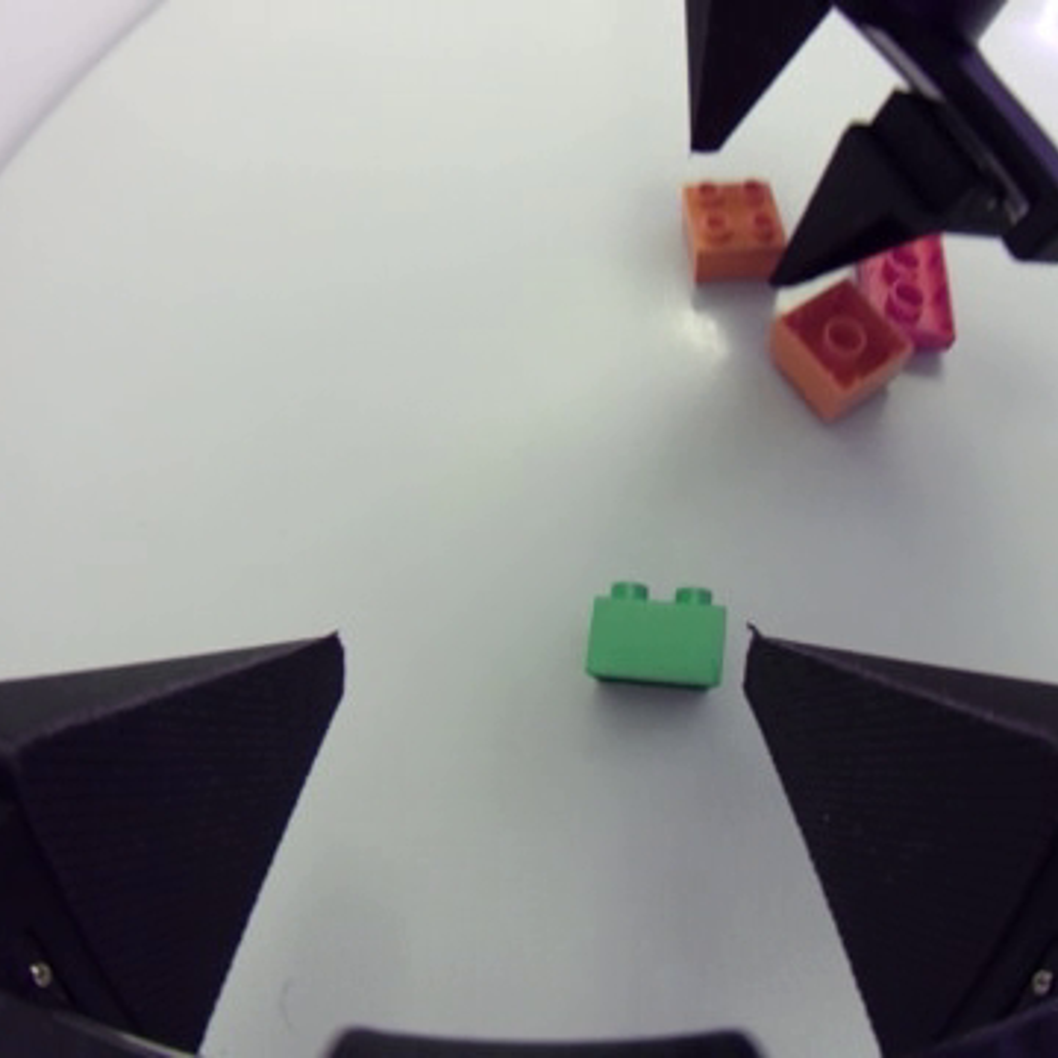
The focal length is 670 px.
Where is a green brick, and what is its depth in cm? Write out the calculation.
Pixel: (662, 636)
Edge pixels: (588, 629), (725, 641)
Size in the image = sqrt((725 - 588)**2 + (641 - 629)**2) = 138 px
True size ~ 3.2 cm
Depth = focal length * true size / size in the image = 670 * 3.2 / 138 = 15.5 cm
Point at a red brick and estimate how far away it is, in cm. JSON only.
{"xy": [912, 289], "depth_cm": 19.4}
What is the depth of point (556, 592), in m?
0.188
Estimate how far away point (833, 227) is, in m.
0.153
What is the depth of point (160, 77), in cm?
35.6
